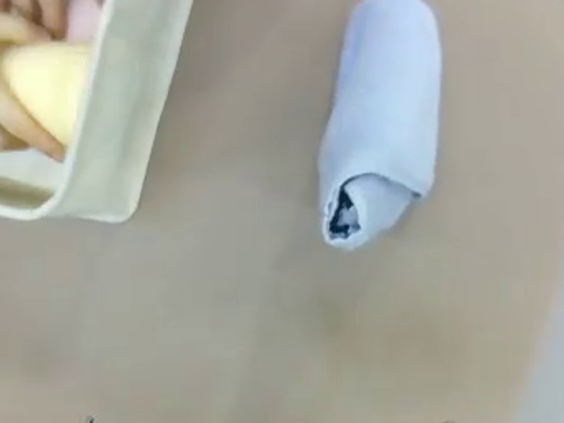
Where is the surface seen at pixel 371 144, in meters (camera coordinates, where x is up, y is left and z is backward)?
(0.037, -0.049, -0.328)

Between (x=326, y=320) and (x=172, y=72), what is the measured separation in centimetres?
24.8

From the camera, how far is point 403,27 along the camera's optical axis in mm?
435

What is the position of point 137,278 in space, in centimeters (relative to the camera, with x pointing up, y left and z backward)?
(-5.7, 12.4, -50.8)

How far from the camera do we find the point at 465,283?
0.489 m

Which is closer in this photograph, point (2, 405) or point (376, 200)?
point (376, 200)

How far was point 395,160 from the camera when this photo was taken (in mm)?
336

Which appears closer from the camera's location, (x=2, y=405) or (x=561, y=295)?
(x=2, y=405)

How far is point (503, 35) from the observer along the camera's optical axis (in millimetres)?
490

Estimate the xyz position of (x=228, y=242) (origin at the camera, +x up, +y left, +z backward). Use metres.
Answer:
(-0.025, 0.044, -0.503)

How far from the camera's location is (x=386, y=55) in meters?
0.408

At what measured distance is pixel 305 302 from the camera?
49.7 cm

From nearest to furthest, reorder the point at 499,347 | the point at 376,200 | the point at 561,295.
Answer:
the point at 376,200
the point at 499,347
the point at 561,295

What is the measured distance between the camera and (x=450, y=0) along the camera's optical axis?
49.4 centimetres

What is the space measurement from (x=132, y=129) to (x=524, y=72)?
1.088ft

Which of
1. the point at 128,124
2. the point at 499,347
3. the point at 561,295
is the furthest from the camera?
the point at 561,295

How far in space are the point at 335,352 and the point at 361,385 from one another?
3.7 centimetres

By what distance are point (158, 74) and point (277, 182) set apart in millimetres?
131

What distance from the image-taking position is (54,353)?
51.3 cm

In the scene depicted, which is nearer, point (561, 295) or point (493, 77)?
point (493, 77)

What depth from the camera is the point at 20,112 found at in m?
0.406

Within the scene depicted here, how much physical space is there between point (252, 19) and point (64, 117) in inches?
7.28

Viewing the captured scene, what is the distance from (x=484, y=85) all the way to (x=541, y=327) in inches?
8.28
